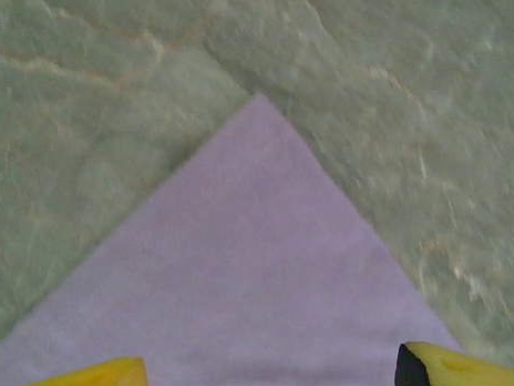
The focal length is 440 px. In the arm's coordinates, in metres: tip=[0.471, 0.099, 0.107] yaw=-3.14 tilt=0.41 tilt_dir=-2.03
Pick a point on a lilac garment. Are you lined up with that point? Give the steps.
Lilac garment: pixel (266, 308)
Going straight down, the gripper lands at: (231, 269)
Gap right in the picture ≈ 0.015 m
Gap up in the picture ≈ -0.018 m
Picture right, in the arm's axes = (cos(yaw), sin(yaw)) = (cos(-3.14), sin(-3.14)) = (-1.000, -0.002)
Picture up, in the arm's axes = (-sin(yaw), cos(yaw)) = (0.002, -1.000)
Move = gap right · picture right + gap up · picture up = 0.015 · (-1.000, -0.002) + (-0.018) · (0.002, -1.000) = (-0.015, 0.018) m
Target = tip + move = (0.471, 0.099) + (-0.015, 0.018) = (0.456, 0.117) m
Length of the move = √((-0.015)² + 0.018²) = 0.023 m
Lined up (within 0.02 m)? 0.023 ≥ 0.02, so no
